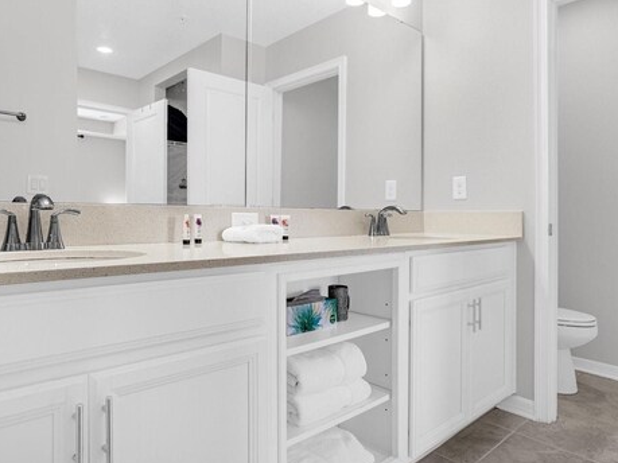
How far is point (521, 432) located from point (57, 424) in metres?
1.89

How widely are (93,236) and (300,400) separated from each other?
2.59 ft

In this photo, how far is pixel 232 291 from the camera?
1057mm

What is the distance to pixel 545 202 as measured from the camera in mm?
2107

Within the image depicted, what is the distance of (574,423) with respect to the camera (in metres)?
2.12

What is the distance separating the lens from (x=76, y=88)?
1330mm

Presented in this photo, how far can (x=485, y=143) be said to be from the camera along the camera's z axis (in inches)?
90.6

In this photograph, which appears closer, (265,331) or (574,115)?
(265,331)

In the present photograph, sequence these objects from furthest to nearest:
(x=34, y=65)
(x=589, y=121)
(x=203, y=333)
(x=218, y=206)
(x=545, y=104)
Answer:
1. (x=589, y=121)
2. (x=545, y=104)
3. (x=218, y=206)
4. (x=34, y=65)
5. (x=203, y=333)

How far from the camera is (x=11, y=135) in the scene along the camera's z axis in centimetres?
121

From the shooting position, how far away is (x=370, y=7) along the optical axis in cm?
228

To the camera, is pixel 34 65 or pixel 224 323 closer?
pixel 224 323

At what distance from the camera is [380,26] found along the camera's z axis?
2.32 meters

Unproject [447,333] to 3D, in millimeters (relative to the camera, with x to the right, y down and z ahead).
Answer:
(506, 372, 1726)

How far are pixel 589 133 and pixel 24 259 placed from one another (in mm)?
2977

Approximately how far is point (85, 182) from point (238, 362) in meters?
0.73

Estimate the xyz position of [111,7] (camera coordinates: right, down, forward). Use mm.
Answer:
(-620, -702, 1394)

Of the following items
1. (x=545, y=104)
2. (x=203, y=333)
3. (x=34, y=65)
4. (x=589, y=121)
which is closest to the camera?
(x=203, y=333)

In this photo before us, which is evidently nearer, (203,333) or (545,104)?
(203,333)

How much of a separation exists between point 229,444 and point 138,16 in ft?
4.30

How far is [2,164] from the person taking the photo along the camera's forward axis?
120cm

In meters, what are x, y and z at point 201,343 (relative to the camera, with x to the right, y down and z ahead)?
(-0.24, 0.24, 1.00)

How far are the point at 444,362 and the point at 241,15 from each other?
4.96ft
